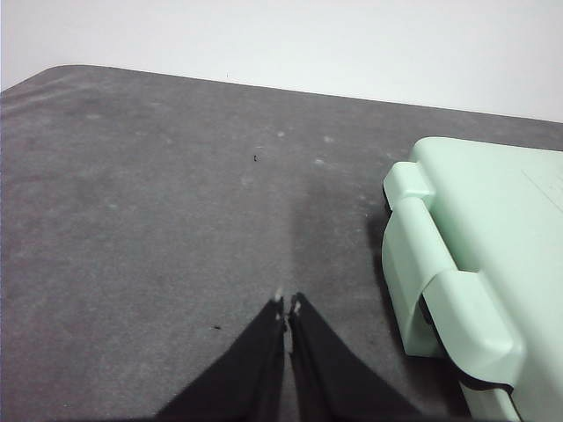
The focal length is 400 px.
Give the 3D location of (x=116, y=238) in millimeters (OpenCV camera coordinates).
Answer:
(-134, 21, 314)

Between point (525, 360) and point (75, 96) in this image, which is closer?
point (525, 360)

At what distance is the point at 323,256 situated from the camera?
0.327 m

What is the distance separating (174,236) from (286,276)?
98mm

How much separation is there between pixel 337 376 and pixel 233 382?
20mm

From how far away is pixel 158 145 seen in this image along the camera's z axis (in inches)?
17.95

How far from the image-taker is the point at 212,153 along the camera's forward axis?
45.5cm

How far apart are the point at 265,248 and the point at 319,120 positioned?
31.1 cm

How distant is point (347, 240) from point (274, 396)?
25.5cm

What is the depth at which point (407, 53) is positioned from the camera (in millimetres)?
658

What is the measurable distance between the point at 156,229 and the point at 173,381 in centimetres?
14.1

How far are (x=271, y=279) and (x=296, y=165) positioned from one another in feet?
0.623

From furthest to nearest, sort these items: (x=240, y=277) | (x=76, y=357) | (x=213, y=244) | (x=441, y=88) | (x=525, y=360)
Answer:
1. (x=441, y=88)
2. (x=213, y=244)
3. (x=240, y=277)
4. (x=76, y=357)
5. (x=525, y=360)

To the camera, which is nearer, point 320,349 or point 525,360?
point 320,349

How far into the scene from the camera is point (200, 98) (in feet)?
1.971

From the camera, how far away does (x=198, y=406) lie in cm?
6.9

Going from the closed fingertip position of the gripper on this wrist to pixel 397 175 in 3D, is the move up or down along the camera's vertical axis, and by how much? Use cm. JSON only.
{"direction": "up", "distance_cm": 5.6}

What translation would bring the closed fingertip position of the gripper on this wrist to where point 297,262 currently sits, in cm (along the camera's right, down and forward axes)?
(0.7, 1.1, 19.3)

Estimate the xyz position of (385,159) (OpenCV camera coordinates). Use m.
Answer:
(0.121, -0.065, 0.497)

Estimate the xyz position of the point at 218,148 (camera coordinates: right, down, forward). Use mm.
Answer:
(-81, -74, 468)

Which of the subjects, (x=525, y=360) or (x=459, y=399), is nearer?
(x=525, y=360)

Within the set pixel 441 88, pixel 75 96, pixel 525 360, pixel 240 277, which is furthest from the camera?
pixel 441 88

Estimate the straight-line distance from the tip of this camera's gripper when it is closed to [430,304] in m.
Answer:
0.112

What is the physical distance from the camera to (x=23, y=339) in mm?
232

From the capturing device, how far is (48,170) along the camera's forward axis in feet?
1.259

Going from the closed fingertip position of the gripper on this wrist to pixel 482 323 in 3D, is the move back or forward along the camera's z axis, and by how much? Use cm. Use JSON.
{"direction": "forward", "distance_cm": 5.5}

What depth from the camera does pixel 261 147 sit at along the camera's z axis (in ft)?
1.590
